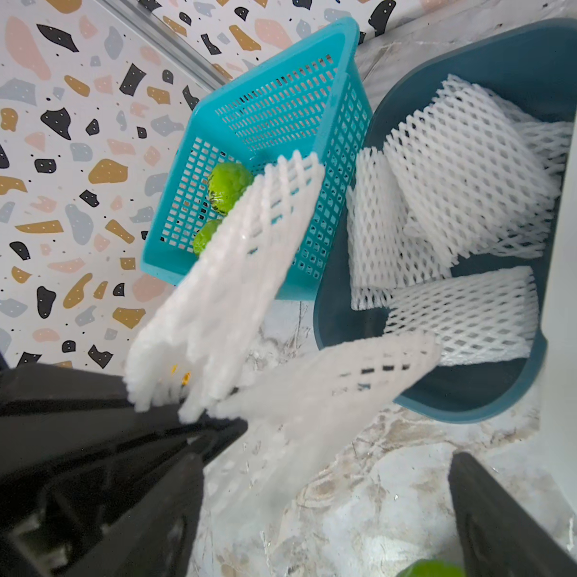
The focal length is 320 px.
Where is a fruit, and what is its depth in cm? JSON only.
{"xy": [229, 179], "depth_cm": 45.9}
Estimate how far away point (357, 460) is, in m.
0.28
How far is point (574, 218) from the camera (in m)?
0.13
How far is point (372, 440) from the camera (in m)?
0.28
